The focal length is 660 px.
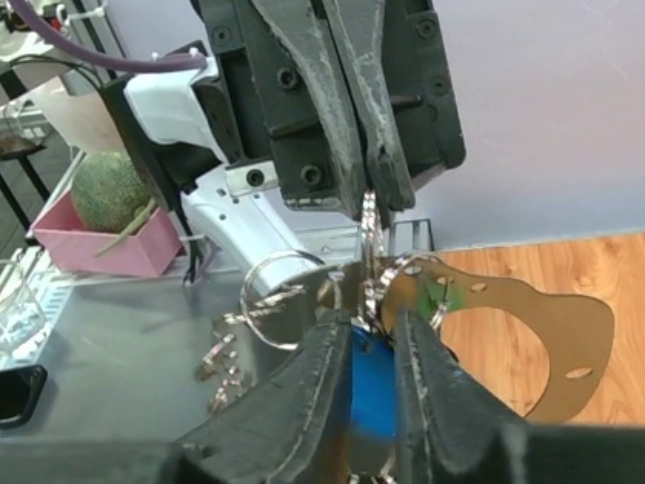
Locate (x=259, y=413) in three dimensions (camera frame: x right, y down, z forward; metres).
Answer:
(-0.008, 0.023, 0.088)

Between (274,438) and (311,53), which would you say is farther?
(311,53)

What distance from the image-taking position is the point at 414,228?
2.684 feet

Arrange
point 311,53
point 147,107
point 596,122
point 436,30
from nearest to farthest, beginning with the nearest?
point 311,53
point 436,30
point 147,107
point 596,122

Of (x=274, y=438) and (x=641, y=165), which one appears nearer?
(x=274, y=438)

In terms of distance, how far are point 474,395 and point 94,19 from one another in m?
0.669

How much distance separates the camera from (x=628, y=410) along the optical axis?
1.890 feet

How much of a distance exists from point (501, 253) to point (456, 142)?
22.84 inches

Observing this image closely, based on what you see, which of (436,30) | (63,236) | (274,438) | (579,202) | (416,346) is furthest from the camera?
(63,236)

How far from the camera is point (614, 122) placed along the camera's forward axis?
0.702 meters

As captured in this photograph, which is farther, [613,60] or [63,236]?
[63,236]

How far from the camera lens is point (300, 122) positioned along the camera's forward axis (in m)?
0.200

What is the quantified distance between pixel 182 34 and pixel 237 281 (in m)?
0.296

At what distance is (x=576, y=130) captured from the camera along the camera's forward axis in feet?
2.341

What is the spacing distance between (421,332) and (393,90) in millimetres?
96

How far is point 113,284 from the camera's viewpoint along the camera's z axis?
87.5 cm

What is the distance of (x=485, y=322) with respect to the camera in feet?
2.264

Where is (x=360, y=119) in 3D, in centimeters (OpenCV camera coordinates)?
(0.9, -2.7, 14.9)

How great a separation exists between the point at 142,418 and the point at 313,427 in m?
0.663

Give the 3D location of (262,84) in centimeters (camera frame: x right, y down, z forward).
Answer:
(-1.8, -4.8, 20.2)

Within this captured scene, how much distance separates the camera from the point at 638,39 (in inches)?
25.18

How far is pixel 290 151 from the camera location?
0.204 m

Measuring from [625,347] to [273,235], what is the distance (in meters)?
0.362
